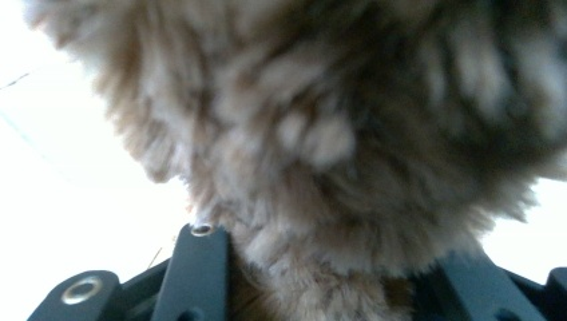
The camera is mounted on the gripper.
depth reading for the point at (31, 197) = 22 cm
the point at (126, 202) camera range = 22 cm
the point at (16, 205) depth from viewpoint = 21 cm
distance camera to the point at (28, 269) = 18 cm
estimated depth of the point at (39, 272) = 18 cm
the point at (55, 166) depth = 24 cm
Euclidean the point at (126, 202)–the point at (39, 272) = 6 cm
